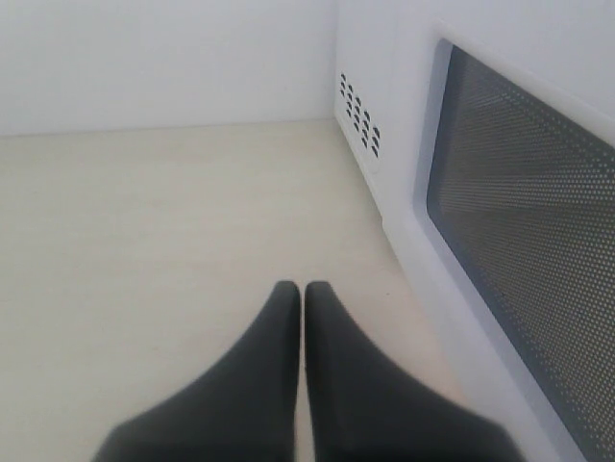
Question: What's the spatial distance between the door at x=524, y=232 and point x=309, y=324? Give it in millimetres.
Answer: roughly 175 millimetres

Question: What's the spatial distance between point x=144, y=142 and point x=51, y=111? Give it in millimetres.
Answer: roughly 125 millimetres

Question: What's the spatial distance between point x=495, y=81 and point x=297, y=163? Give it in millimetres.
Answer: roughly 348 millimetres

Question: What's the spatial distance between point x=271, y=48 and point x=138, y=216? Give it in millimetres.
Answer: roughly 276 millimetres

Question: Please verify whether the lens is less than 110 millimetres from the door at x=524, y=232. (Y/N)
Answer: N

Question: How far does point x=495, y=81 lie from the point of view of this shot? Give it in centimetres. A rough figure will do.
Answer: Point x=495, y=81 sits about 24 centimetres away.

